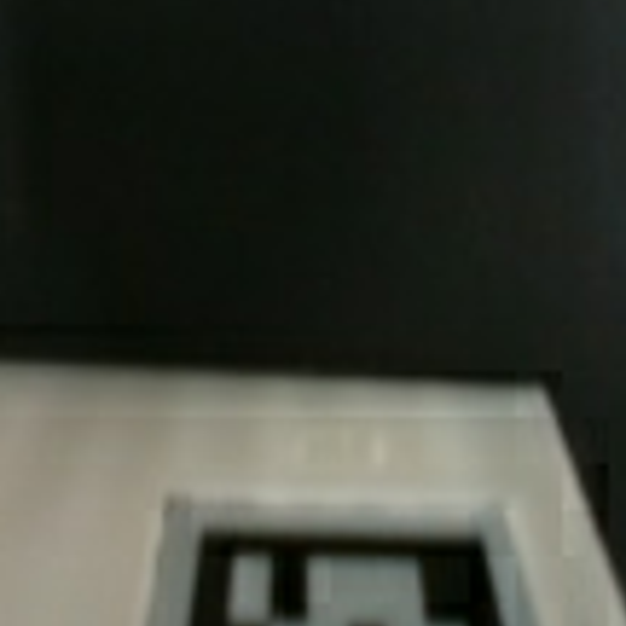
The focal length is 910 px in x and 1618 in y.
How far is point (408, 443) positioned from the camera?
7.3 cm

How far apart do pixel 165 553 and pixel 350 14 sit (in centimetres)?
2.9

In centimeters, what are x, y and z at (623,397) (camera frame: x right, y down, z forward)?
(2.7, 0.4, 8.0)

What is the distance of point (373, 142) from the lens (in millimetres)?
76

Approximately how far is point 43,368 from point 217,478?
0.78 inches

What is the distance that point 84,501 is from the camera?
65mm

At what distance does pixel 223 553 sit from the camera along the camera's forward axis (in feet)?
0.201

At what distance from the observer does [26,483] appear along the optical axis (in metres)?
0.066

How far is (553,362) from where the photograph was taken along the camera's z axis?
0.079 meters

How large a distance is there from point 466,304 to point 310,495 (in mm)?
20

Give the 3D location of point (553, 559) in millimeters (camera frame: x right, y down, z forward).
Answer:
(17, 10, 62)

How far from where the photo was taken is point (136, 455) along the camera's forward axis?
0.070m

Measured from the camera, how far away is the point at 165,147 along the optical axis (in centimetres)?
7.6

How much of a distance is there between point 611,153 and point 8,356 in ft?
0.170

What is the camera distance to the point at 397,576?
0.198 ft

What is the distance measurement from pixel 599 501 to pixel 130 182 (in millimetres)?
44

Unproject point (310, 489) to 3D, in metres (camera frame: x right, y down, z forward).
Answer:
(0.000, 0.007, 0.068)

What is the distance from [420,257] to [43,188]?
0.103ft
